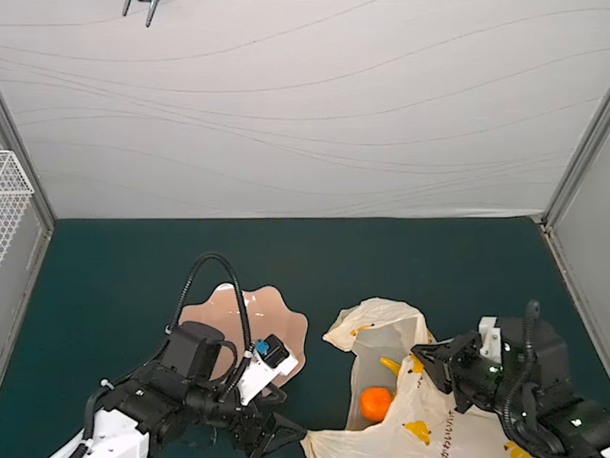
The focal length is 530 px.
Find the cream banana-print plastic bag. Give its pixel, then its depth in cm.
(409, 436), 73.3 cm
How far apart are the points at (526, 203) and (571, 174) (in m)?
0.123
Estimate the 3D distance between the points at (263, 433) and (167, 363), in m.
0.157
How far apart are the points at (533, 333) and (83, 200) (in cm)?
100.0
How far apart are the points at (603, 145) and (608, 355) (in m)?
0.433
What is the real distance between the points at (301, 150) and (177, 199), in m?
0.315
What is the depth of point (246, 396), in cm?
69.3
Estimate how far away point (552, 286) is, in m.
1.162
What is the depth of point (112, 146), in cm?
109.5
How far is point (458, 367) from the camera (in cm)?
69.2
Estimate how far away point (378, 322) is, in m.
0.837
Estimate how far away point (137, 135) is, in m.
1.082
